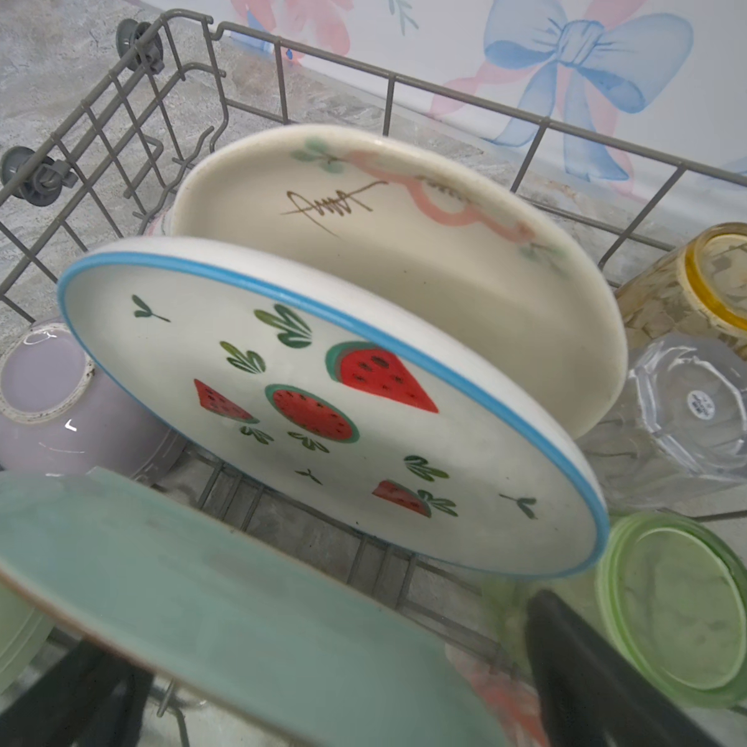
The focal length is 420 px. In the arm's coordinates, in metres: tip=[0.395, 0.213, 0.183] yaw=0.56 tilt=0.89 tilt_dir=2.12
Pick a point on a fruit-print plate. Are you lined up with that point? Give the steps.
Fruit-print plate: pixel (294, 371)
Spot straight below the gripper: (333, 591)
Error right in the image ≈ -0.013 m
Error up in the image ≈ 0.059 m
Image right, in the arm's axes = (cos(yaw), sin(yaw)) = (cos(0.56), sin(0.56)) = (0.847, 0.531)
Image up, in the arm's axes = (-sin(yaw), cos(yaw)) = (-0.531, 0.847)
Move = error right · image right + error up · image up = -0.013 · (0.847, 0.531) + 0.059 · (-0.531, 0.847) = (-0.042, 0.043) m
Target = tip + move = (0.395, 0.213) + (-0.042, 0.043) = (0.353, 0.256) m
Length of the move = √((-0.042)² + 0.043²) = 0.060 m
Lined up (within 0.02 m)? 0.060 ≥ 0.02, so no
